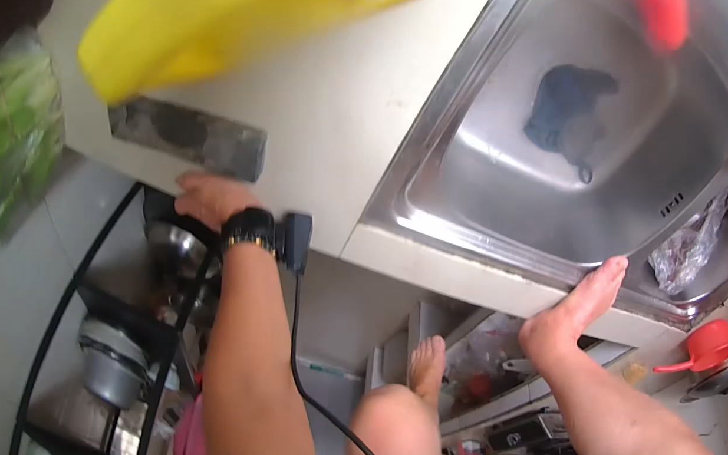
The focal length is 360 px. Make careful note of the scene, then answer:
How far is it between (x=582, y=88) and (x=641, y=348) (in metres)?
0.590

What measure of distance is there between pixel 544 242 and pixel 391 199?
0.779 ft

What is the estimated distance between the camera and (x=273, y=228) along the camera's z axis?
1.302ft

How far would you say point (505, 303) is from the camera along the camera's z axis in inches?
19.84

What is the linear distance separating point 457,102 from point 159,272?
4.342ft

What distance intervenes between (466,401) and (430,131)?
1.540 metres

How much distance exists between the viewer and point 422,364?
74.7cm

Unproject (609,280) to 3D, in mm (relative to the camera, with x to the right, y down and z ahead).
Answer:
(359, 85, 445)

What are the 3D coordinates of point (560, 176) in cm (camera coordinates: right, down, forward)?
(34.2, -8.9, 56.5)

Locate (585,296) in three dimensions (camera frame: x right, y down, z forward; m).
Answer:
(0.320, 0.106, 0.454)

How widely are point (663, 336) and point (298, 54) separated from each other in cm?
82.5

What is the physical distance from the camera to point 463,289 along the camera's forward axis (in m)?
0.492

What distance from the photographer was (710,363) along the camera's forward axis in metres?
0.490

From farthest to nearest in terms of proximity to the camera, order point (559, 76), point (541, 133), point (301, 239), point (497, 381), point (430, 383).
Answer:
1. point (497, 381)
2. point (430, 383)
3. point (541, 133)
4. point (559, 76)
5. point (301, 239)

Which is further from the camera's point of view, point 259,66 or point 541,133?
point 541,133

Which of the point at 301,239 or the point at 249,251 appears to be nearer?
the point at 249,251

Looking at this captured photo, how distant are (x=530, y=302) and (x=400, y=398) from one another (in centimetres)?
25.0

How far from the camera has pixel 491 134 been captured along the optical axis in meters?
0.543

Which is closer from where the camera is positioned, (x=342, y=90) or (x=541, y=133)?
(x=342, y=90)

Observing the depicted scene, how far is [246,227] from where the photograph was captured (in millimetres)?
373

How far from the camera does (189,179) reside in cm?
39.3

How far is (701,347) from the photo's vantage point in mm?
498

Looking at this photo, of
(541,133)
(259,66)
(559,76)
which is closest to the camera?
(259,66)
